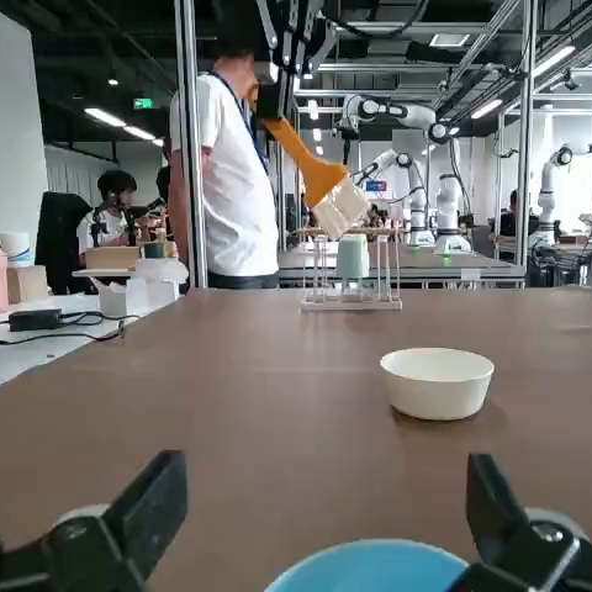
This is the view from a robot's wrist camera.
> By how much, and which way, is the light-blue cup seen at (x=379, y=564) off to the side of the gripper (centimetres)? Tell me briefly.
1.6 centimeters right to line up with the light-blue cup seen at (x=379, y=564).
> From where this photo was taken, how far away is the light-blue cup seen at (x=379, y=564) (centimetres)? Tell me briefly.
Looks like 16.0 centimeters.
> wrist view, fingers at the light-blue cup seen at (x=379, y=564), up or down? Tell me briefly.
Down, in the camera frame.
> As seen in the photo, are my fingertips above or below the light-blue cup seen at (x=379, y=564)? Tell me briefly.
In the photo, the fingertips are above the light-blue cup seen at (x=379, y=564).
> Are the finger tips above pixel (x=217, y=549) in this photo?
Yes.
